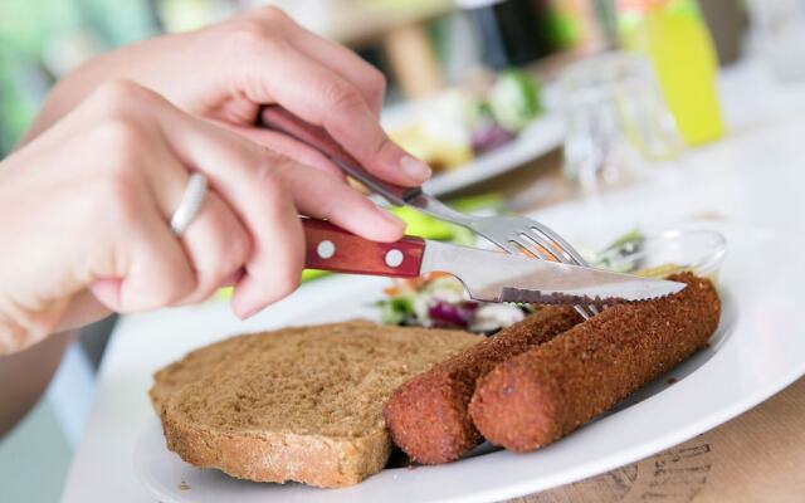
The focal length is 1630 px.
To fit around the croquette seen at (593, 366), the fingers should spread 1.1 in.
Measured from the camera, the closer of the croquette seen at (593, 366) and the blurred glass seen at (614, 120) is the croquette.
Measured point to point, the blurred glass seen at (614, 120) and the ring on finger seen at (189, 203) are 21.3 in apart.
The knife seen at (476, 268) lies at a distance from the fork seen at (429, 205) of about 5.5 in.
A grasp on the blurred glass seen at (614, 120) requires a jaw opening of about 3.0 in.
